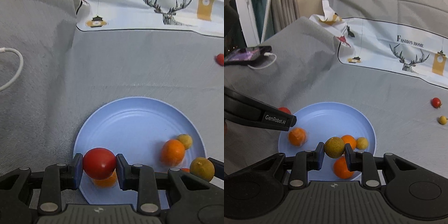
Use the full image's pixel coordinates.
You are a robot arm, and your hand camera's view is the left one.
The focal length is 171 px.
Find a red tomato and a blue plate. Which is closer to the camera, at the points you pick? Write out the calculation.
Red tomato: pixel (99, 164), depth: about 13.5 cm
Blue plate: pixel (128, 119), depth: about 26.6 cm
Comparison: 13.5 < 26.6
Answer: red tomato
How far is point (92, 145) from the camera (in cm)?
24.1
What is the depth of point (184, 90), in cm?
31.2
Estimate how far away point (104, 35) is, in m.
0.402
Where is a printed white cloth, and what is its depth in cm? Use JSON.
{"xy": [174, 6], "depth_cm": 44.3}
